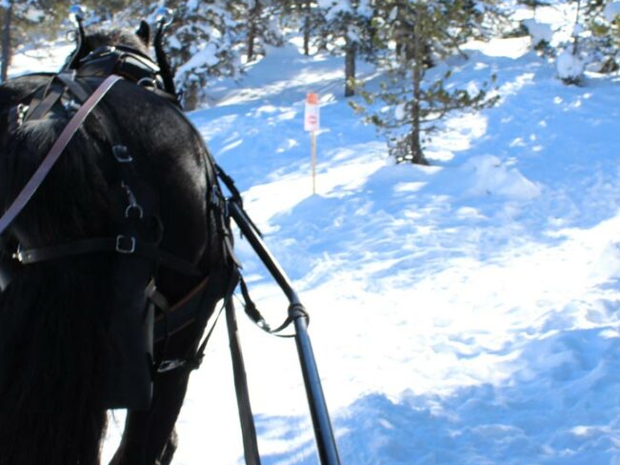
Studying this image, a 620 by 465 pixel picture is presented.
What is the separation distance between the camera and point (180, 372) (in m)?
2.77

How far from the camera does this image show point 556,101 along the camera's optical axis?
802 inches

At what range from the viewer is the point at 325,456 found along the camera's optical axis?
7.04ft

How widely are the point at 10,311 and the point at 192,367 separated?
93 centimetres

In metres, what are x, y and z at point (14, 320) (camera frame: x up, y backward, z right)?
(-0.24, -2.05, -0.80)

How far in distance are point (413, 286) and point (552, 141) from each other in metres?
10.1

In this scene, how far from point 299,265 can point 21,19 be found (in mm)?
22953

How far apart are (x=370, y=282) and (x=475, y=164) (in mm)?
5537

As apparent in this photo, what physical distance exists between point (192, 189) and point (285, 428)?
2.42 m

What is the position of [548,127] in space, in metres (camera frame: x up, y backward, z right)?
(2.54, -17.69, 5.76)

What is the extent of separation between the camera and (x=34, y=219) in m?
2.12

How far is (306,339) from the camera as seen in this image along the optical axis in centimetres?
275

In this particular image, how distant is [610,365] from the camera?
17.1ft

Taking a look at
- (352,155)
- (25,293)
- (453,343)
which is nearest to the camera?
(25,293)

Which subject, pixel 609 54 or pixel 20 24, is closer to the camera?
pixel 609 54

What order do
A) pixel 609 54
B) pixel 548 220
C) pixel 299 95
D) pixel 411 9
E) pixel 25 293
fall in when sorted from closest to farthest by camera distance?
1. pixel 25 293
2. pixel 548 220
3. pixel 411 9
4. pixel 609 54
5. pixel 299 95

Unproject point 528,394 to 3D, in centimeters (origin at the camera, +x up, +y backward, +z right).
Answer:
(-111, -502, 149)

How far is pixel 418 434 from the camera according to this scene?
4505 mm

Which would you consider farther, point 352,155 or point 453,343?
point 352,155

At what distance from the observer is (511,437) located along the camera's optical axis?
14.6 feet

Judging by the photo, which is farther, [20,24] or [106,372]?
[20,24]

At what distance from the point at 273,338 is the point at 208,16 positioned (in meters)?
18.4

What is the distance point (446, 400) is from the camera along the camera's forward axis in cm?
501
